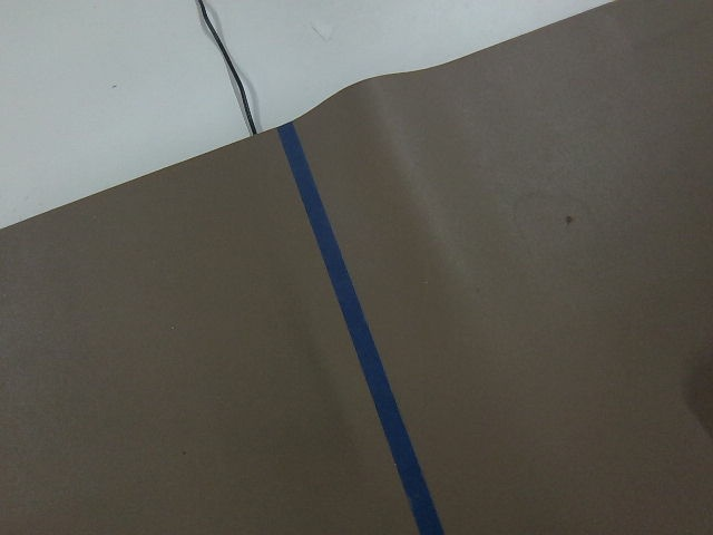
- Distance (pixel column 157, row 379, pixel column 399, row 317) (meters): 0.13
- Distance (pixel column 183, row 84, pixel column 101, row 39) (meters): 0.10
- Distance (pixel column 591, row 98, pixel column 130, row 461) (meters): 0.31
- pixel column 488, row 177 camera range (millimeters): 280
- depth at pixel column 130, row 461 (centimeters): 25
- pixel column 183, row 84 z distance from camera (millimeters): 451
